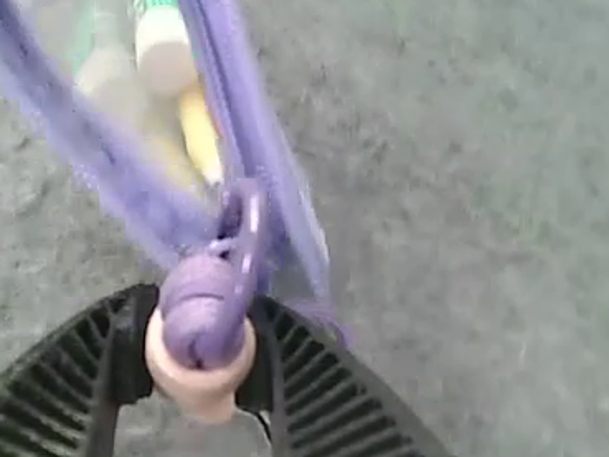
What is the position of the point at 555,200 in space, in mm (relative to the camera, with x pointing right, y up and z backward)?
(110, 13, -338)

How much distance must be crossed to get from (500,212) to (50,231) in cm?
19.2

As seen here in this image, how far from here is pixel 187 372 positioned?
0.375ft

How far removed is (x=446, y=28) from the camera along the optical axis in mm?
379

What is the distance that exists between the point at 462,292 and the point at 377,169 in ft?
0.214

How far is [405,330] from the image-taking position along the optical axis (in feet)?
0.987

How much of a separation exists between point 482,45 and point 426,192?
0.095 meters

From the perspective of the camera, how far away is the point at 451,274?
1.033 feet

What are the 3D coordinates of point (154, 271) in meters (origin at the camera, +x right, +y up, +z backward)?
(-0.060, -0.017, -0.298)

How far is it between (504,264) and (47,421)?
0.837 ft

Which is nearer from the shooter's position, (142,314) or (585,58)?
(142,314)

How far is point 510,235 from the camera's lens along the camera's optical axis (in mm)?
327

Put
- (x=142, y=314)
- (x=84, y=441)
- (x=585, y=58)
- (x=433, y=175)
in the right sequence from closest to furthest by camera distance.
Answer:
1. (x=84, y=441)
2. (x=142, y=314)
3. (x=433, y=175)
4. (x=585, y=58)

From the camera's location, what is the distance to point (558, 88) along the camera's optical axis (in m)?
0.369

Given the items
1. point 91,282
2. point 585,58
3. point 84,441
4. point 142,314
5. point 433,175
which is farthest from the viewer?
point 585,58

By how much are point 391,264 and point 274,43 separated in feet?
0.415

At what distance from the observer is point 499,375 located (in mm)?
297

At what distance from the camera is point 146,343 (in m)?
0.116

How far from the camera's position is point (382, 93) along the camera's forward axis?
13.96 inches

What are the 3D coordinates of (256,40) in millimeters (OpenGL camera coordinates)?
(-23, 93, -360)

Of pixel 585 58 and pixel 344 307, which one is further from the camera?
pixel 585 58

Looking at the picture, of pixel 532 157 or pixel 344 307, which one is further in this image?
pixel 532 157

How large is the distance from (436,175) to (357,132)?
40 millimetres
